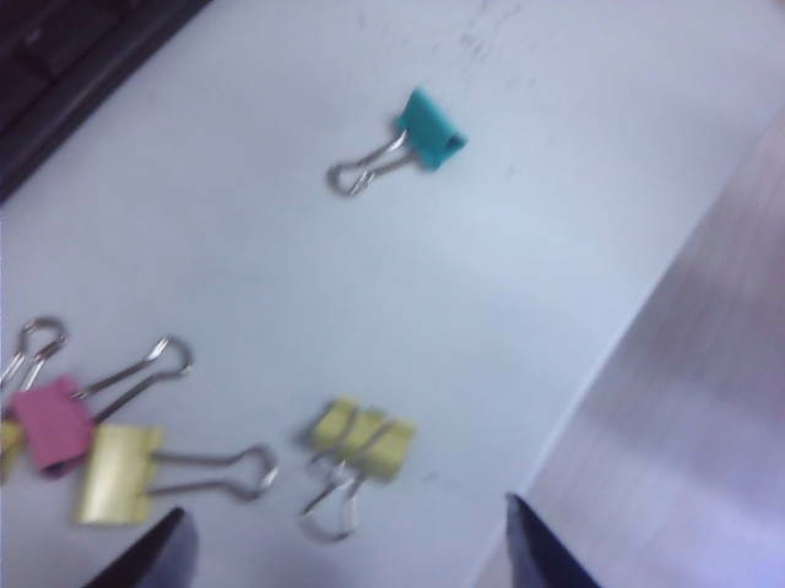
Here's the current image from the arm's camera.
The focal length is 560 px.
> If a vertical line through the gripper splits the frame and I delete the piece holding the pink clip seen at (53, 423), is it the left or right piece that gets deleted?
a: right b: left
b
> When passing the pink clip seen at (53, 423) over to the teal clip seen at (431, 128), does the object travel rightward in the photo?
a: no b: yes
b
